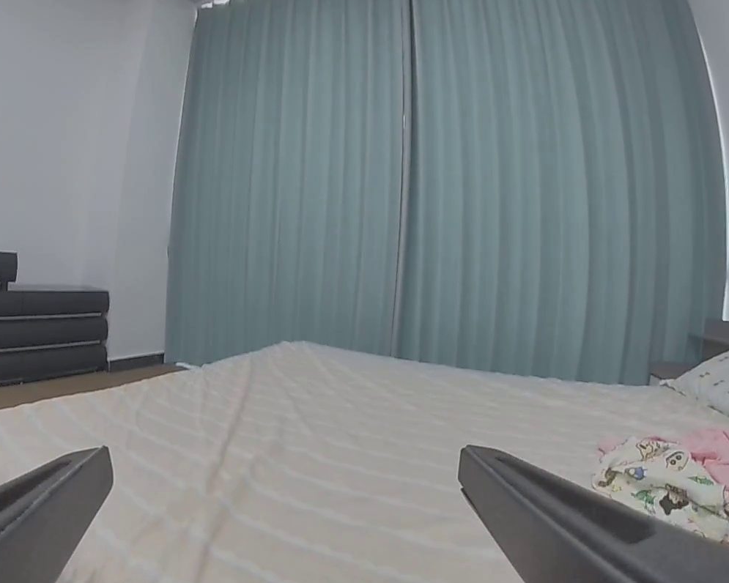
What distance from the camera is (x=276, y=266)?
225.1cm

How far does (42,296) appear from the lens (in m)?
1.661

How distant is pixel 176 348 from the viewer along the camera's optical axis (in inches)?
99.63

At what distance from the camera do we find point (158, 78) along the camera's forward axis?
2218mm

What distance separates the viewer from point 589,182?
1.724 m

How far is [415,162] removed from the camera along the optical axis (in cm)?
197.8

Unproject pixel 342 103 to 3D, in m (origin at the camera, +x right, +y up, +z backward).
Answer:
(-0.099, 1.100, -2.093)

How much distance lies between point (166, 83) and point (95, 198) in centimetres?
100.4

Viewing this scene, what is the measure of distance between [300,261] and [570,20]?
6.666ft

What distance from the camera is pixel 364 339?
2.068m

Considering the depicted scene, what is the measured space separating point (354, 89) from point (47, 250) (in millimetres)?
2191

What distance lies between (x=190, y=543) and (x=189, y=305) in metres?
2.347

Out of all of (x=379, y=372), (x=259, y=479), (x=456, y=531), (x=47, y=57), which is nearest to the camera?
(x=456, y=531)

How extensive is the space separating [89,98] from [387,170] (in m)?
2.135

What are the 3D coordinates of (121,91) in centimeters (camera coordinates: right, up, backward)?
(-164.8, 141.0, -208.6)

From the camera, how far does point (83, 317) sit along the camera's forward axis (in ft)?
6.344

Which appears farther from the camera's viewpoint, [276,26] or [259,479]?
[276,26]

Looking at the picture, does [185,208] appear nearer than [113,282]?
No

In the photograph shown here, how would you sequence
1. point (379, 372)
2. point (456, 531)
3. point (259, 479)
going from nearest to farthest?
1. point (456, 531)
2. point (259, 479)
3. point (379, 372)

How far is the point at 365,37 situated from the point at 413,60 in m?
0.348

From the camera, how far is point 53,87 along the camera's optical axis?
174.3 centimetres

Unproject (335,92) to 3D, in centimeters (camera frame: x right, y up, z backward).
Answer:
(-14.0, 118.3, -210.2)

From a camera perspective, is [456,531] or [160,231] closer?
[456,531]
